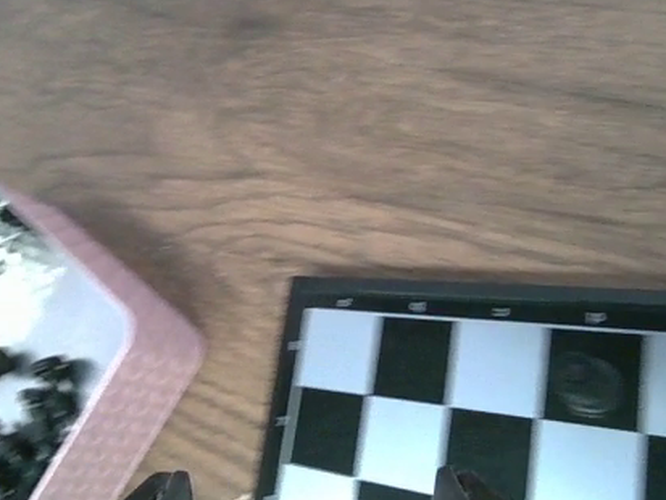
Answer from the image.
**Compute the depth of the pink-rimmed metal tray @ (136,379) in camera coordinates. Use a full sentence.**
In this image, the depth of the pink-rimmed metal tray @ (136,379) is roughly 273 millimeters.

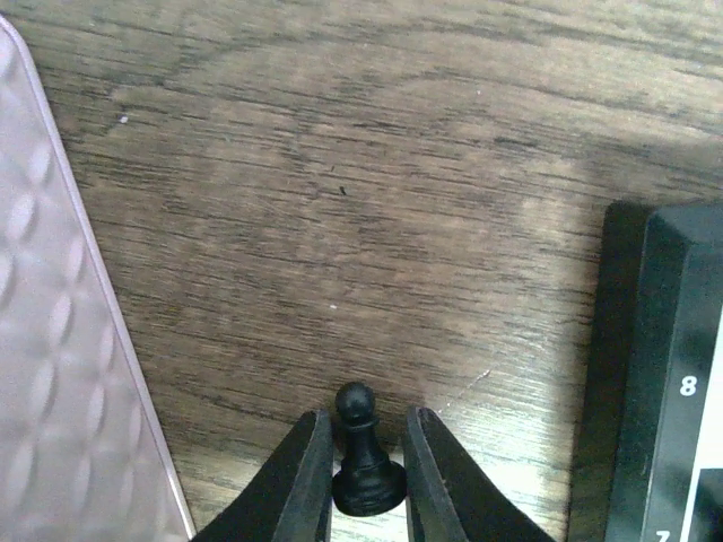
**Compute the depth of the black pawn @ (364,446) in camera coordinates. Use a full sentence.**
In this image, the depth of the black pawn @ (364,446) is roughly 73 millimeters.

